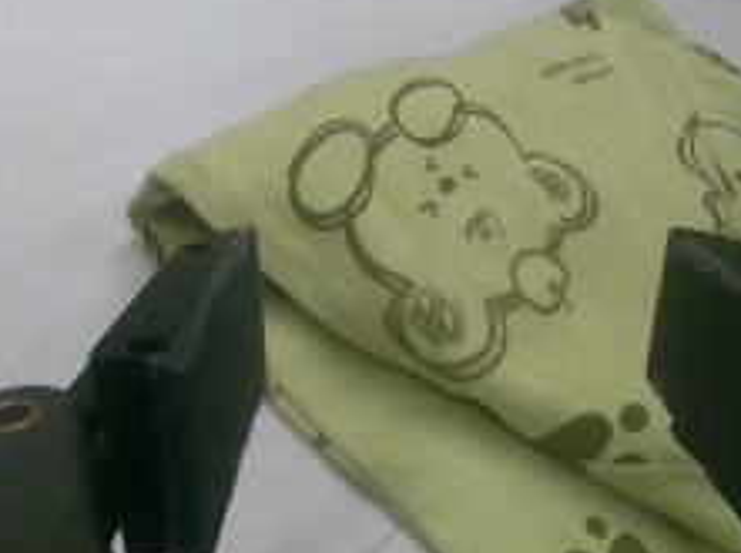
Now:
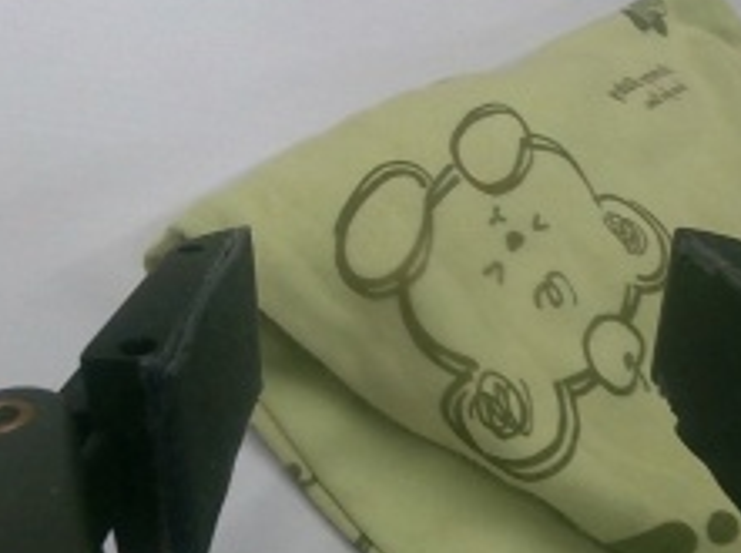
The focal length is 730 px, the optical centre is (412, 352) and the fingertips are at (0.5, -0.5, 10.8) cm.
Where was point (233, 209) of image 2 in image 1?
[201, 158]
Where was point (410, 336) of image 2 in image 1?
[355, 260]
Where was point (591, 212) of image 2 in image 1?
[519, 165]
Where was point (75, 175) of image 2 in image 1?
[67, 146]
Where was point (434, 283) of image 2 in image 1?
[375, 216]
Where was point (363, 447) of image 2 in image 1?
[320, 362]
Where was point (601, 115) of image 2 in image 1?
[532, 90]
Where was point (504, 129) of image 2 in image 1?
[439, 96]
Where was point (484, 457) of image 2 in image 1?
[422, 364]
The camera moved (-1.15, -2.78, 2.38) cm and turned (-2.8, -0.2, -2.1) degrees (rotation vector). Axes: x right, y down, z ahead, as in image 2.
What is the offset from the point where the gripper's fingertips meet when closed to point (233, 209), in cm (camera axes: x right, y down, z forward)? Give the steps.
In image 1: (201, 158)
Lens distortion: small
With the camera's turn undone = (201, 158) rotated by (2.8, 0.2, 2.1) degrees = (209, 112)
Shift in y = 112 - 209 = -97 px
Pixels from centre = 112 - 352 = -240 px
Depth = (focal length * move down - pixels from centre * move ahead) / shift = (730 * (-2.78) - (-240) * 2.38) / (-97) = (-2029.4 - (-571.2)) / (-97) = -1458.2 / (-97) = 15.0 cm
Right of the camera = (x - centre x) * depth / focal length = (233 - 412) * 15.0 / 730 = -3.7 cm
Down from the camera = (y - centre y) * depth / focal length = (209 - 352) * 15.0 / 730 = -2.9 cm
From the fingertips = (right, down, depth) - fingertips = (-3.7, -2.9, 15.0) - (0.5, -0.5, 10.8) = (-4.2, -2.4, 4.2) cm
If I closed now, would that point be between the fingertips? no
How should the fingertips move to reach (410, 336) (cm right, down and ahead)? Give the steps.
In image 1: (355, 260)
Lens distortion: small
With the camera's turn undone = (355, 260) rotated by (2.8, 0.2, 2.1) degrees = (361, 222)
Shift in y = 222 - 336 = -114 px
Pixels from centre = 222 - 352 = -130 px
Depth = (focal length * move down - pixels from centre * move ahead) / shift = (730 * (-2.78) - (-130) * 2.38) / (-114) = (-2029.4 - (-309.4)) / (-114) = -1720 / (-114) = 15.1 cm
Right of the camera = (x - centre x) * depth / focal length = (410 - 412) * 15.1 / 730 = 0.0 cm
Down from the camera = (y - centre y) * depth / focal length = (336 - 352) * 15.1 / 730 = -0.3 cm
From the fingertips = (right, down, depth) - fingertips = (0.0, -0.3, 15.1) - (0.5, -0.5, 10.8) = (-0.5, 0.2, 4.3) cm
If I closed now, would that point be between the fingertips? no
